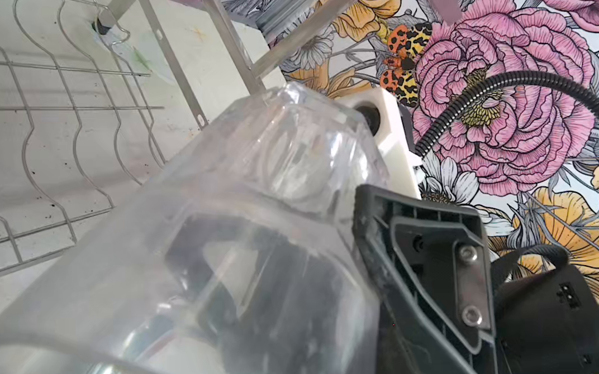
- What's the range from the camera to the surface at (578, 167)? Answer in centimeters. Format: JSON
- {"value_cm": 59.3}
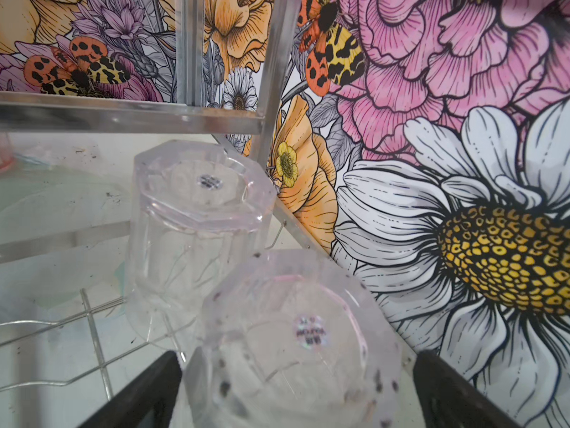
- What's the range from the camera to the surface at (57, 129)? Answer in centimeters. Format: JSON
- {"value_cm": 12.1}
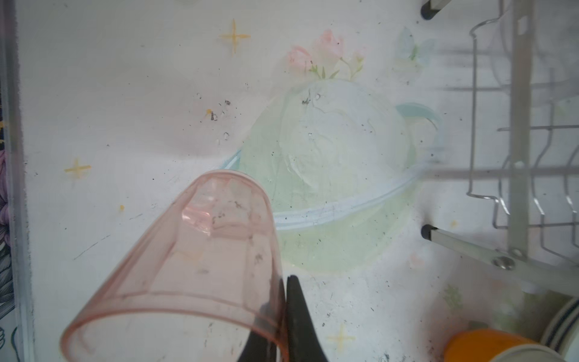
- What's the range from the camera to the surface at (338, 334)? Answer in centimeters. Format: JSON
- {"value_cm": 22.8}
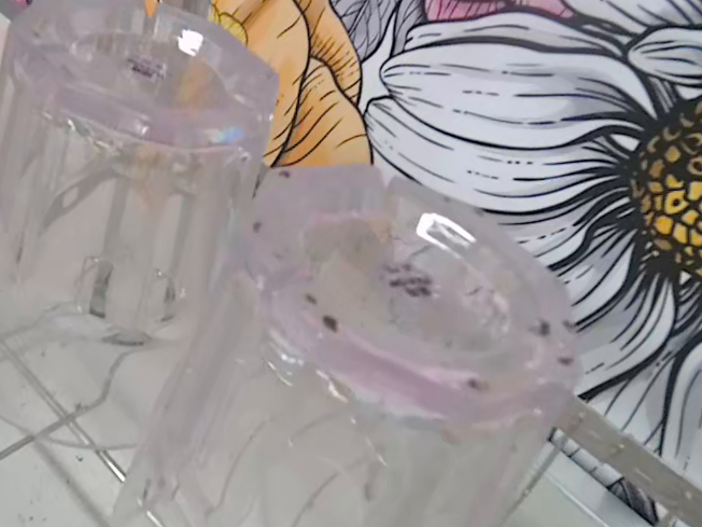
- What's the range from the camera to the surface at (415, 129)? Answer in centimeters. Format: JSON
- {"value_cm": 36.9}
